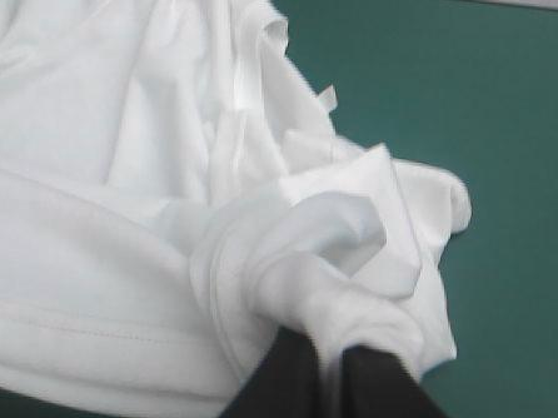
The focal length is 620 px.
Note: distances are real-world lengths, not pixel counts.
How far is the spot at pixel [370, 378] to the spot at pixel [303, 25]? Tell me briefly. It comes to 14.5 in.
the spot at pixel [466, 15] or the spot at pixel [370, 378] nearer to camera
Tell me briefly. The spot at pixel [370, 378], by the look of it.
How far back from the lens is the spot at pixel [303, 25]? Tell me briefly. It's 16.8 in away.
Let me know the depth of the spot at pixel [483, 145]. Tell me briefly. Estimated at 15.3 in.
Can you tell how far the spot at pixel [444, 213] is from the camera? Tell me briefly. 14.3 in, roughly.
